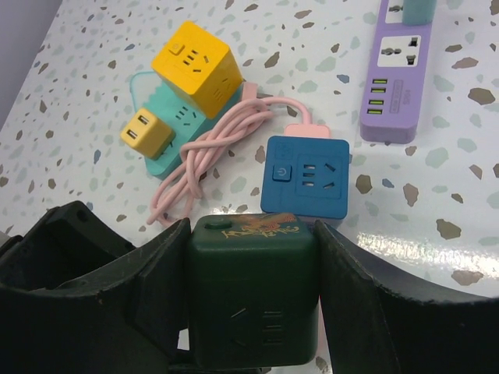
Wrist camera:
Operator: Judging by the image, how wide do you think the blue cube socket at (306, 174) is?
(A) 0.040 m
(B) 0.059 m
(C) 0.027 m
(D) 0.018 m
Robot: B
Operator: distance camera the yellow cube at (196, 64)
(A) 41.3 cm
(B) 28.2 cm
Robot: B
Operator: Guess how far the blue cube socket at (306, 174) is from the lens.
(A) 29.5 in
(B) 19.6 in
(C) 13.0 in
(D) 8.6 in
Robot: D
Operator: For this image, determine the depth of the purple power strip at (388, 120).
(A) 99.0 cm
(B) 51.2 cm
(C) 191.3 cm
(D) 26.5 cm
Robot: D
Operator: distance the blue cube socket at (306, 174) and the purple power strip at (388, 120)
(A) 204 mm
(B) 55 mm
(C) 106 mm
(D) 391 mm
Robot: C
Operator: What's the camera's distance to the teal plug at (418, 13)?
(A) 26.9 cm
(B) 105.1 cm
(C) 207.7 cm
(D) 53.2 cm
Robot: A
